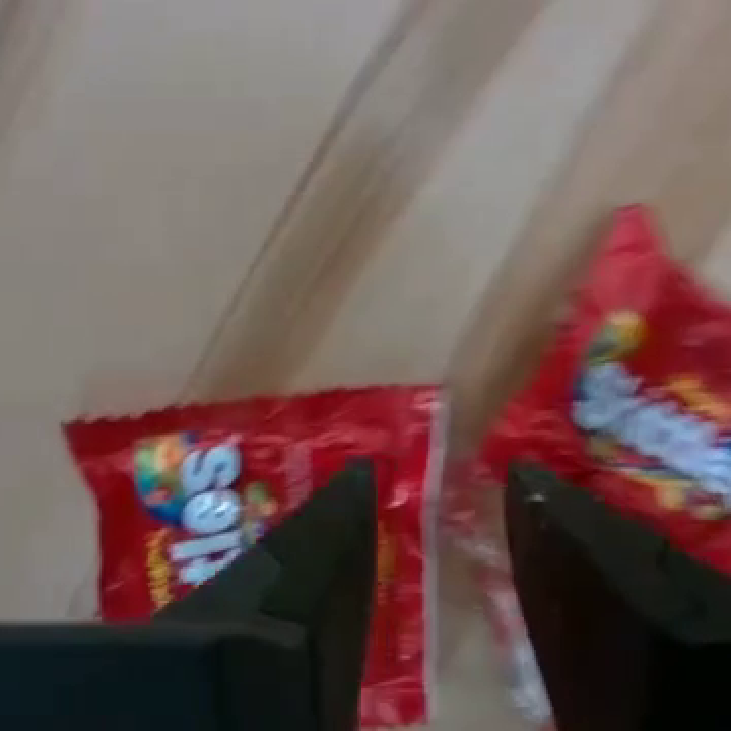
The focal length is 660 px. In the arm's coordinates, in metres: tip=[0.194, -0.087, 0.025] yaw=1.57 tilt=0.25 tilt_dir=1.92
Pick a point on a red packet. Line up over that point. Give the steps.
Red packet: at (669, 409)
Where the gripper would land: (420, 455)
Error right in the image ≈ 0.058 m
Error up in the image ≈ 0.002 m
Image right, in the arm's axes = (cos(yaw), sin(yaw)) = (cos(1.57), sin(1.57)) = (0.001, 1.000)
Image up, in the arm's axes = (-sin(yaw), cos(yaw)) = (-1.000, 0.001)
Move = error right * image right + error up * image up = 0.058 * (0.001, 1.000) + 0.002 * (-1.000, 0.001) = (-0.002, 0.058) m
New position = tip + move = (0.194, -0.087) + (-0.002, 0.058) = (0.192, -0.029) m
Distance to move = sqrt((-0.002)^2 + 0.058^2) = 0.058 m
Already lined up (within 0.02 m)? 0.058 >= 0.02, so no
